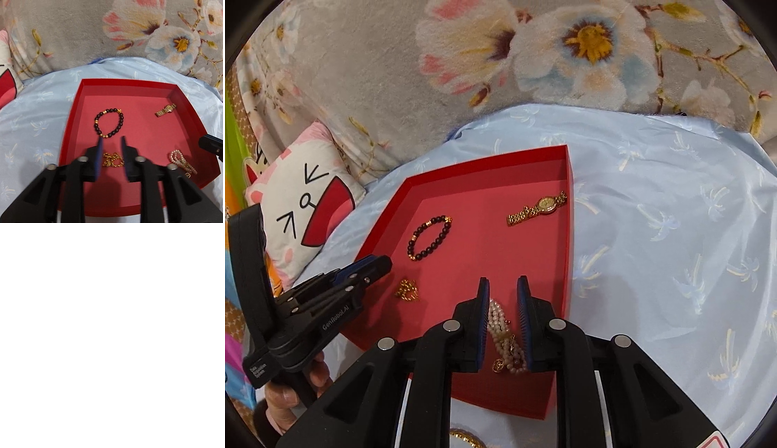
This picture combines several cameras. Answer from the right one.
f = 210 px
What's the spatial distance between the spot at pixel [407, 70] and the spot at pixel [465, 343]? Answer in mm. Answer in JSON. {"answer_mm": 391}
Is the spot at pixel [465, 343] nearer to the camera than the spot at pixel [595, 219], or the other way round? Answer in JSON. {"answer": "spot at pixel [465, 343]"}
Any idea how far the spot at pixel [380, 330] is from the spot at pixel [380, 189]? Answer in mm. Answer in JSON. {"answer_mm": 315}
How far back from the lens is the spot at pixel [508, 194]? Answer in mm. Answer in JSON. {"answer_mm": 268}
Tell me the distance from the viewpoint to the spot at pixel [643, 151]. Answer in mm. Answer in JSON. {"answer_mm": 208}
